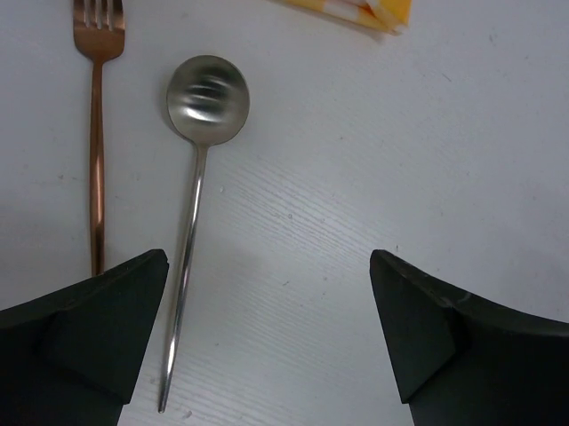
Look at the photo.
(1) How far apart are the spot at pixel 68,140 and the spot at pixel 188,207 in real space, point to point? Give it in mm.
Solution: ~75 millimeters
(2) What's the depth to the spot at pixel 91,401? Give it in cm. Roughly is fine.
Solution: ~9 centimeters
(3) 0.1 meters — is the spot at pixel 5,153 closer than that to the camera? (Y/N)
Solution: N
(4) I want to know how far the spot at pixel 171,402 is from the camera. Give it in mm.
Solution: ~208 millimeters
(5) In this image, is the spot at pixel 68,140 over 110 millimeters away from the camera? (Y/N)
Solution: Y
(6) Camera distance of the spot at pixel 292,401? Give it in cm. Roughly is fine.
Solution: ~23 centimeters
